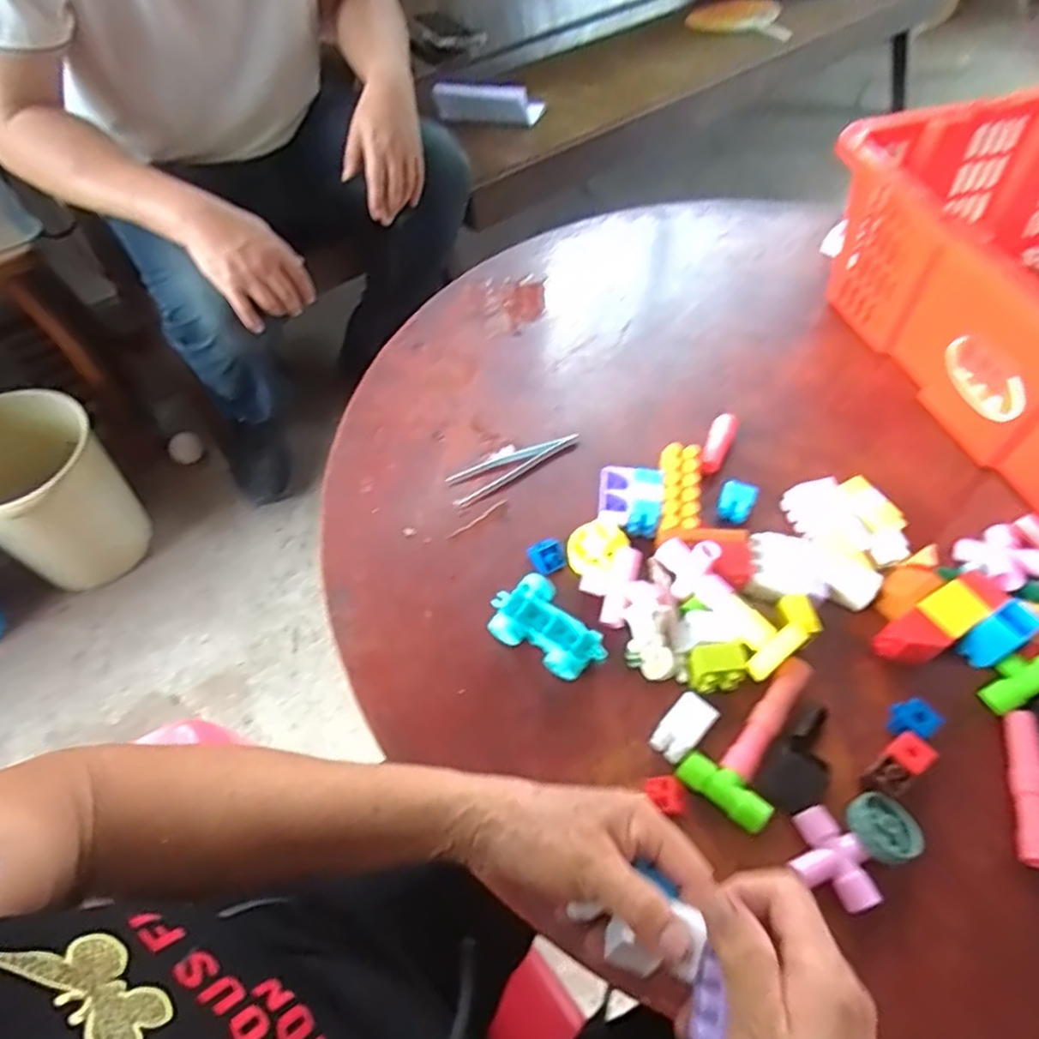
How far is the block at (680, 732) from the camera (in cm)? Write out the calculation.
Opposite edges: (705, 700), (662, 755)
Real size parallel to the image plane ~ 4.5 cm
Apparent size = sqrt((705 - 662)**2 + (755 - 700)**2) = 70 px
Focal length ~ 680 px
Distance from the camera = focal length * real size / apparent size = 680 * 4.5 / 70 = 43.7 cm
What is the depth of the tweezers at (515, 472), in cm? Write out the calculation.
Opposite edges: (455, 501), (578, 440)
Real size parallel to the image plane ~ 11.7 cm
Apparent size = sqrt((578 - 455)**2 + (501 - 440)**2) = 137 px
Distance from the camera = focal length * real size / apparent size = 680 * 11.7 / 137 = 58.1 cm
